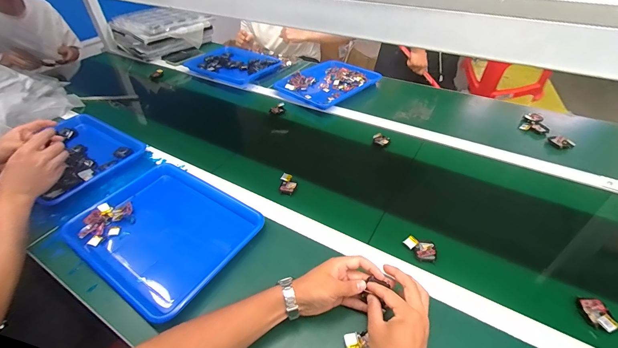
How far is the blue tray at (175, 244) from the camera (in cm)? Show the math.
Endpoints: (214, 187), (113, 290)
Physical size ≈ 28.6 cm
Size in pixels = √((214 − 113)² + (290 − 187)²) = 144 px
Focal length ≈ 300 px
Distance = focal length × physical size ÷ size in pixels = 300 × 28.6 ÷ 144 = 59.6 cm
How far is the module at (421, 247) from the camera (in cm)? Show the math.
Endpoints: (402, 242), (436, 254)
Physical size ≈ 6.7 cm
Size in pixels = √((436 − 402)² + (254 − 242)²) = 36 px
Distance = focal length × physical size ÷ size in pixels = 300 × 6.7 ÷ 36 = 55.8 cm
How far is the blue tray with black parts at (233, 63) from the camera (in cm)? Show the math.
Endpoints: (183, 65), (283, 64)
Physical size ≈ 39.8 cm
Size in pixels = √((283 − 183)² + (65 − 64)²) = 100 px
Distance = focal length × physical size ÷ size in pixels = 300 × 39.8 ÷ 100 = 119.4 cm
